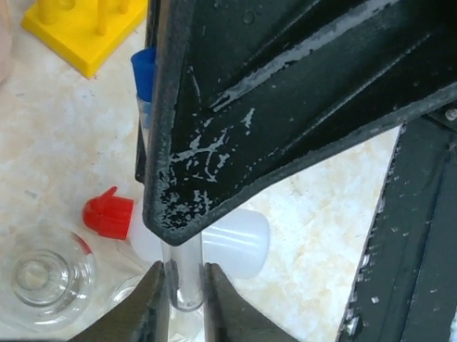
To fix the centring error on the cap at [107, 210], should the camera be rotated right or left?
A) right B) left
B

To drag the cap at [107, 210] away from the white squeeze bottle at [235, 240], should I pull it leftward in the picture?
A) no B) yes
B

